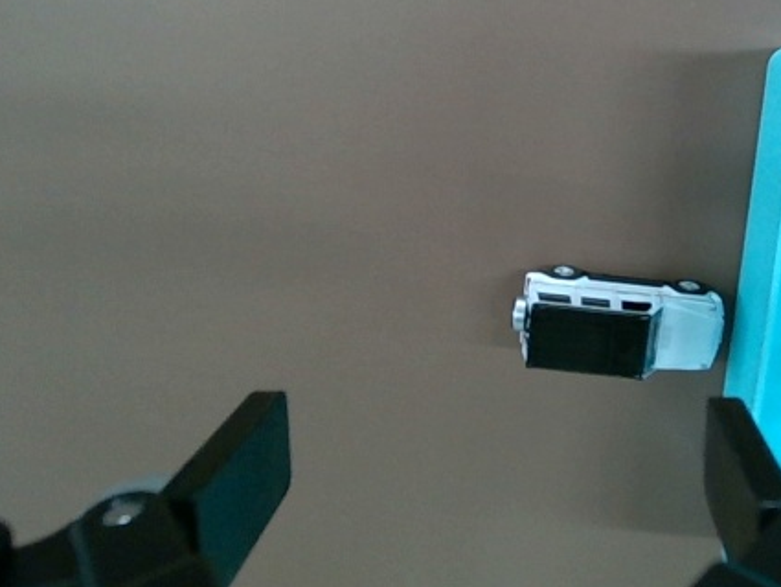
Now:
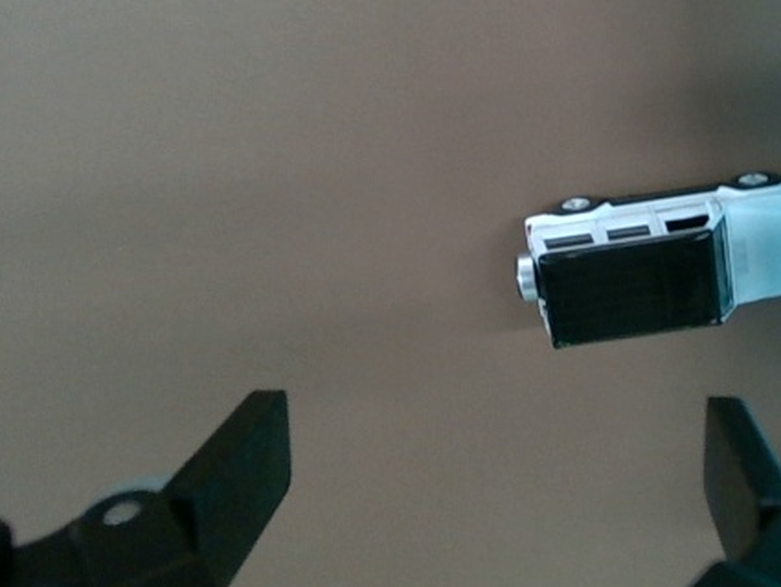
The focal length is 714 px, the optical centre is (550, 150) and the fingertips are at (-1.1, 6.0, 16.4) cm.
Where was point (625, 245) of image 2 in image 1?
[592, 311]
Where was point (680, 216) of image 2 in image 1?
[633, 299]
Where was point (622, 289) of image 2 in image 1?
[581, 338]
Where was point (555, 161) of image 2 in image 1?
[558, 237]
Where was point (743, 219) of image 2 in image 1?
[674, 313]
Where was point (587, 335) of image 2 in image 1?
[550, 364]
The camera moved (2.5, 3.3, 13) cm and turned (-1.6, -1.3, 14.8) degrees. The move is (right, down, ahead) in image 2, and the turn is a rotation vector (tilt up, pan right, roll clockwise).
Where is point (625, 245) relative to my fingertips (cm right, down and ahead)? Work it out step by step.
Match in image 1: (592, 311)
Lens distortion: small
Corrected for the turn = (592, 311) rotated by (1.6, 1.3, -14.8) degrees = (645, 273)
Disparity in y = 273 - 245 = 28 px
Pixels from centre = 273 - 150 = 123 px
Depth = (focal length · move down - pixels from centre · move ahead) / disparity = (714 · 3.3 - 123 · 13) / 28 = (2356.2 - 1599) / 28 = 757.2 / 28 = 27.0 cm
Right of the camera = (x - centre x) · depth / focal length = (625 - 550) · 27.0 / 714 = 2.8 cm
Down from the camera = (y - centre y) · depth / focal length = (245 - 150) · 27.0 / 714 = 3.6 cm
Offset = (right, down, depth) - fingertips = (2.8, 3.6, 27.0) - (-1.1, 6.0, 16.4) = (3.9, -2.4, 10.6) cm
Between the fingers? no
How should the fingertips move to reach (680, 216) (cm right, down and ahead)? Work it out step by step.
Match in image 1: (633, 299)
Lens distortion: small
Corrected for the turn = (633, 299) rotated by (1.6, 1.3, -14.8) degrees = (682, 251)
Disparity in y = 251 - 216 = 35 px
Pixels from centre = 251 - 150 = 101 px
Depth = (focal length · move down - pixels from centre · move ahead) / disparity = (714 · 3.3 - 101 · 13) / 35 = (2356.2 - 1313) / 35 = 1043.2 / 35 = 29.8 cm
Right of the camera = (x - centre x) · depth / focal length = (680 - 550) · 29.8 / 714 = 5.4 cm
Down from the camera = (y - centre y) · depth / focal length = (216 - 150) · 29.8 / 714 = 2.8 cm
Offset = (right, down, depth) - fingertips = (5.4, 2.8, 29.8) - (-1.1, 6.0, 16.4) = (6.5, -3.2, 13.4) cm
Between the fingers? no
